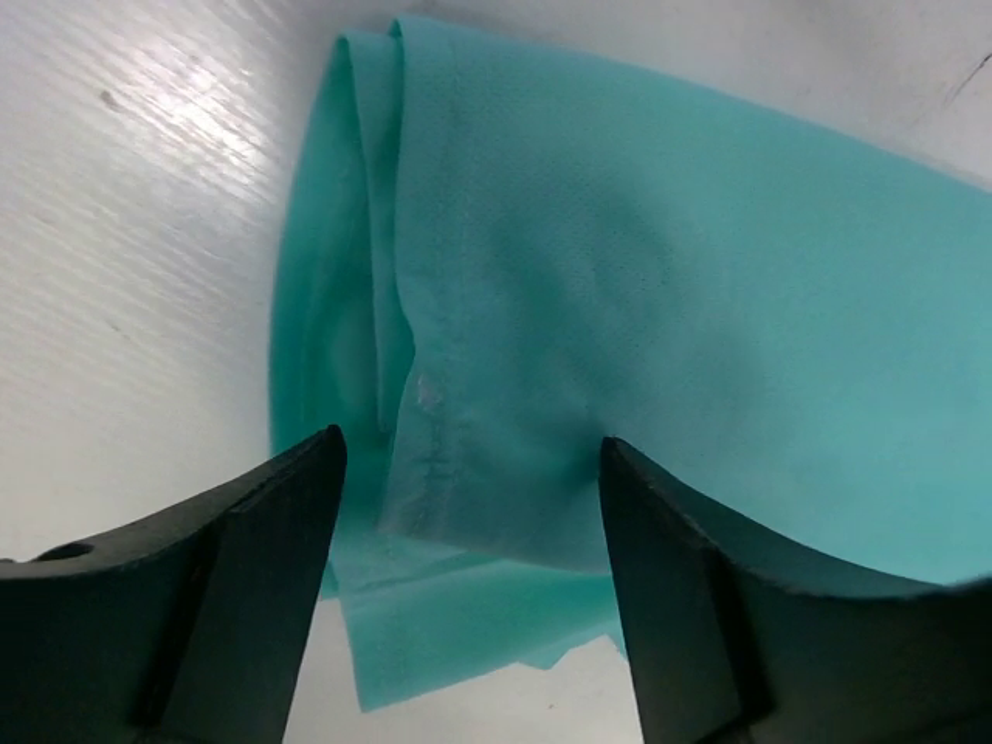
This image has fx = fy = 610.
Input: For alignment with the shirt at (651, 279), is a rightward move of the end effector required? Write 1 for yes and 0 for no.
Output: 1
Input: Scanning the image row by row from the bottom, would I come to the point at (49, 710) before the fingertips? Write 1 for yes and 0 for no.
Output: 1.
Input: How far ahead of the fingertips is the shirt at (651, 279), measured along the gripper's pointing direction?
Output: 26 millimetres ahead.
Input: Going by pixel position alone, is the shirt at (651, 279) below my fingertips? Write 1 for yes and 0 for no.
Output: 0.
